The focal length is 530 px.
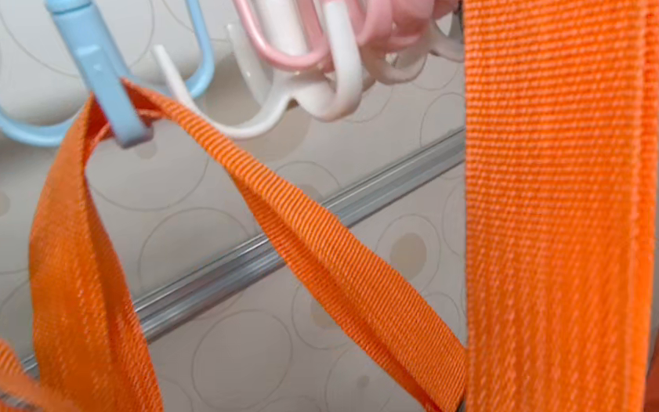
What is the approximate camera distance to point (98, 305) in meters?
0.178

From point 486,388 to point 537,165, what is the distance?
3.9 cm

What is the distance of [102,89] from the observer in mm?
165

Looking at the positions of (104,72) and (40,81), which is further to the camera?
(40,81)

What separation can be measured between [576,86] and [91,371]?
0.166m

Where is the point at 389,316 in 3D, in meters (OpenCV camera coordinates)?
(0.022, 0.037, 0.187)

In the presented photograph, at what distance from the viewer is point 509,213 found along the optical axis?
83mm

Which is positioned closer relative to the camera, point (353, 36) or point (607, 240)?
point (607, 240)

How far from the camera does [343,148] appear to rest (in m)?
0.612

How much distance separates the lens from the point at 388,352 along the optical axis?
0.189m

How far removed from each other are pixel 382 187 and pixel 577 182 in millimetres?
553

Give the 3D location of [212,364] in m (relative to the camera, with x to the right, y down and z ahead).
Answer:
(-0.110, 0.153, 0.575)

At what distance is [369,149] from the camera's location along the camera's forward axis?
2.057 ft

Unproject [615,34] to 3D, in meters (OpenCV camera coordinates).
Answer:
(0.041, -0.023, 0.069)

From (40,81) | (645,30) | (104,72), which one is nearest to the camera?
(645,30)

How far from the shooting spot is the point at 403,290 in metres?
0.191

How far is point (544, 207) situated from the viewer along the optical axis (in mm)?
79

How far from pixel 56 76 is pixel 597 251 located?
0.492m

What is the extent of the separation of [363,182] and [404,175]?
5.3 centimetres

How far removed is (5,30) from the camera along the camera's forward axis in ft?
1.542

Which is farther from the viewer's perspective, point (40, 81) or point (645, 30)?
point (40, 81)

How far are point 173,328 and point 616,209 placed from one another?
52.0 cm

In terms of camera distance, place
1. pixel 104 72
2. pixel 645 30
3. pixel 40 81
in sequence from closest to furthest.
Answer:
pixel 645 30
pixel 104 72
pixel 40 81
